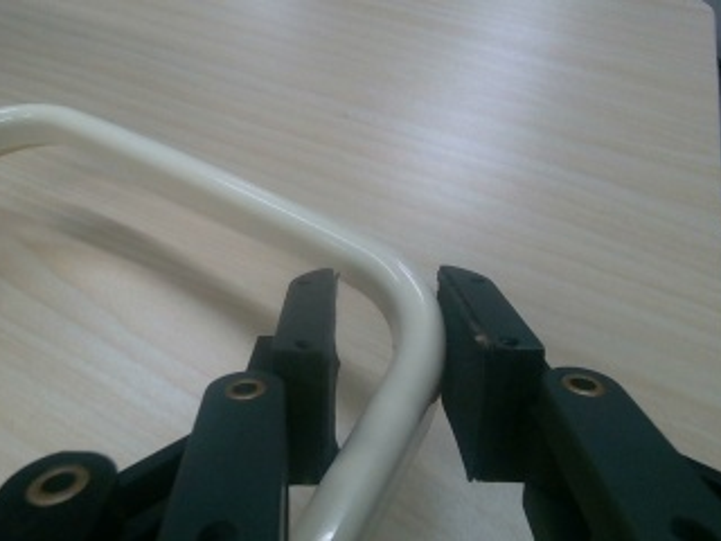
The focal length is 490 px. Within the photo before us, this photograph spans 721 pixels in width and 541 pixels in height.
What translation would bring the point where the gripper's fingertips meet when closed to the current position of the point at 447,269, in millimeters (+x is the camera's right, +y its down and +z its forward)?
(13, -7, -10)

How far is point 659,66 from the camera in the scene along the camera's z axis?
266 mm

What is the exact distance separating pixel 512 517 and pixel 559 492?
2.57 inches

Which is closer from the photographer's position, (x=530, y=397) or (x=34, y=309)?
(x=530, y=397)

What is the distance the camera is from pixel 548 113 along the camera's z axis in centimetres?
23.2

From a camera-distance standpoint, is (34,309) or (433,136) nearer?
(34,309)

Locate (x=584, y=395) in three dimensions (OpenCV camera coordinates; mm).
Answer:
(31, 17, 69)

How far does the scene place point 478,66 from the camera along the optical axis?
0.834 feet

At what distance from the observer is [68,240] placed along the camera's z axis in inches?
6.60

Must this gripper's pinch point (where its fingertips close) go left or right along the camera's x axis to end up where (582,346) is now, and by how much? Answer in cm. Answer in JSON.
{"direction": "right", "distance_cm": 6.5}

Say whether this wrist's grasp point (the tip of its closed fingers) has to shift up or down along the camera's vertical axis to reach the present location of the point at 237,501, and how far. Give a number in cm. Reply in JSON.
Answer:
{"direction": "down", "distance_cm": 1.7}

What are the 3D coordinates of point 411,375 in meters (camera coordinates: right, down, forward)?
(0.009, 0.018, 0.084)

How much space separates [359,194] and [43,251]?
0.114 meters

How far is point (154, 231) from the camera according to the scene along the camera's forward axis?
0.173 m

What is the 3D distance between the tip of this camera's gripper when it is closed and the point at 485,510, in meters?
0.061

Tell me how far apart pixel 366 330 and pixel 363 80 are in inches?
5.58

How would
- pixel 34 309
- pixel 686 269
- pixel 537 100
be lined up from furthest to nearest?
pixel 537 100 → pixel 686 269 → pixel 34 309

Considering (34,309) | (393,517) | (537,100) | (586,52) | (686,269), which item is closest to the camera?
(393,517)

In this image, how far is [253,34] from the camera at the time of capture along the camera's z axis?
0.262 m

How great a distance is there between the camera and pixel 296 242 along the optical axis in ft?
0.418

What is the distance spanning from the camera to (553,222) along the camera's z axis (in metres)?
0.187

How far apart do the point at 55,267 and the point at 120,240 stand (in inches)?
0.88

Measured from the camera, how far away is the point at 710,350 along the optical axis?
0.157 meters

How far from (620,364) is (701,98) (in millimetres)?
174

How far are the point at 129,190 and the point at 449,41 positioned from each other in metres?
0.187

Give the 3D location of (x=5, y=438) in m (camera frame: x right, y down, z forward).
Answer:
(-0.094, 0.045, 0.126)
